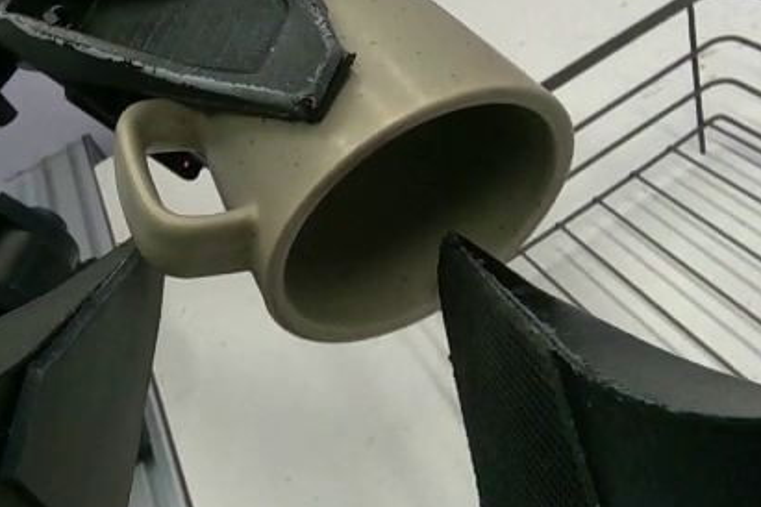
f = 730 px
Query: Assuming the rack at (715, 224) stays put, should the small olive-beige cup be carried down or up in the picture to reach it?
Result: down
Query: The small olive-beige cup: which way does the rack at (715, 224) have to move to get there, right or left?
Result: left
Query: With respect to the rack at (715, 224), where is the small olive-beige cup in depth from the camera: closer or farther?
Result: closer
